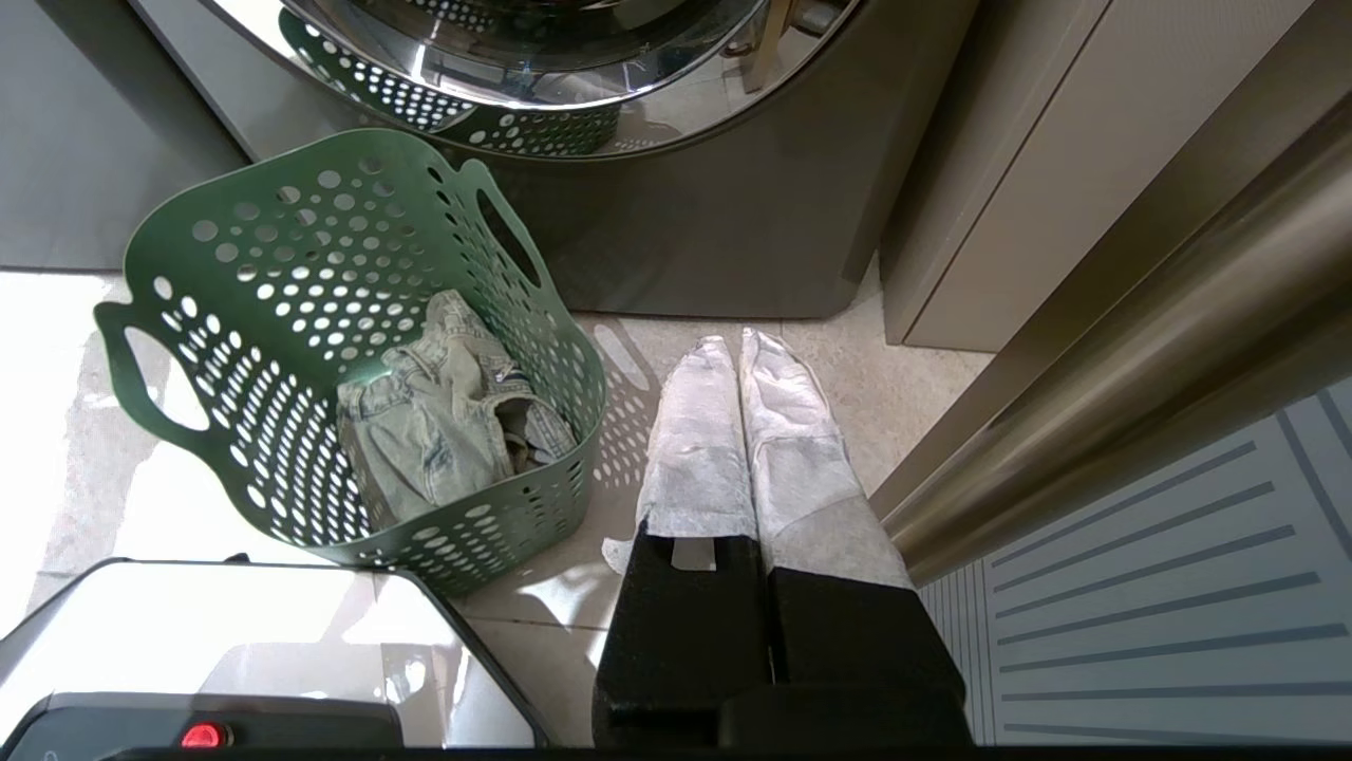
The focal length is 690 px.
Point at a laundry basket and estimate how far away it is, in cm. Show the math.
Position in the image: (293, 260)
Edge pixels: (240, 171), (476, 586)
Size in pixels = √((476 − 240)² + (586 − 171)²) = 477 px
Real size ≈ 43.9 cm
Distance from the camera = focal length × real size ÷ size in pixels = 690 × 43.9 ÷ 477 = 63.5 cm
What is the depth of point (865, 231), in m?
0.728
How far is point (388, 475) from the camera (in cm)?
75.6
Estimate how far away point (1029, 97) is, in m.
0.519
